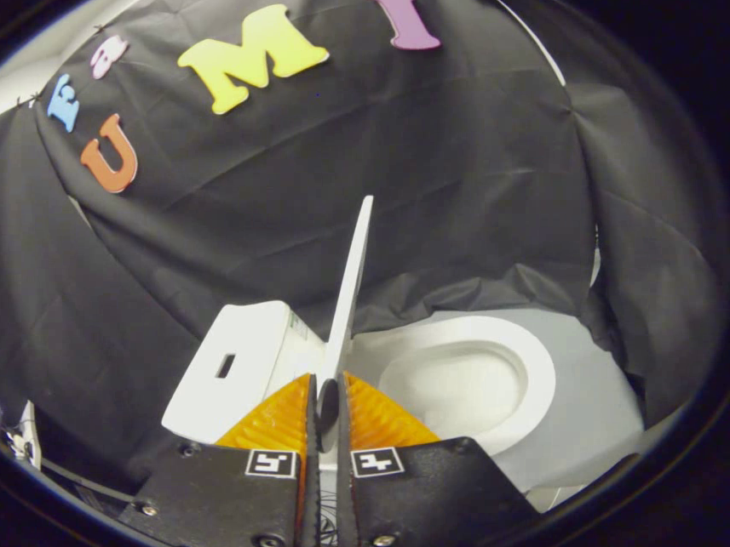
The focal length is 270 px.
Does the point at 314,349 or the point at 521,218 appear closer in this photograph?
the point at 314,349

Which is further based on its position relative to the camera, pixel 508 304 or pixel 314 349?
pixel 508 304

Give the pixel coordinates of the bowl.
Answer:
(456,384)

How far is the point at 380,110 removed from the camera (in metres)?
0.670

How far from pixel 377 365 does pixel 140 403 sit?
1.174m

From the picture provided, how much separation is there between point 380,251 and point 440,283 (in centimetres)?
32.5

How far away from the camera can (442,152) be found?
78.2cm

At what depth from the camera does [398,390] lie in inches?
20.99

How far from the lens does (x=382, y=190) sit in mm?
868

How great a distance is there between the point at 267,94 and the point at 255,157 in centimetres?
24.3

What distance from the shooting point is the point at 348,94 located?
62.5cm

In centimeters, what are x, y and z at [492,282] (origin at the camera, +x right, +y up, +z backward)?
(55.5, -5.0, -109.6)

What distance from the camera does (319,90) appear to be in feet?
1.988

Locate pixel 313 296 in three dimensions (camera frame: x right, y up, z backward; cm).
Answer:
(-21.9, -11.5, -117.3)

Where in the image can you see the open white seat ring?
[525, 360]

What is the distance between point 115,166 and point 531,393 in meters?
1.463

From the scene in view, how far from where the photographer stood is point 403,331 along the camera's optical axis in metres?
0.588

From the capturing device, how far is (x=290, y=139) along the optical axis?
71.2 centimetres

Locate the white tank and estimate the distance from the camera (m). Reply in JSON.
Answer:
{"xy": [241, 363], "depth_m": 0.429}

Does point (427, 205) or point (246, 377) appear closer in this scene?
point (246, 377)
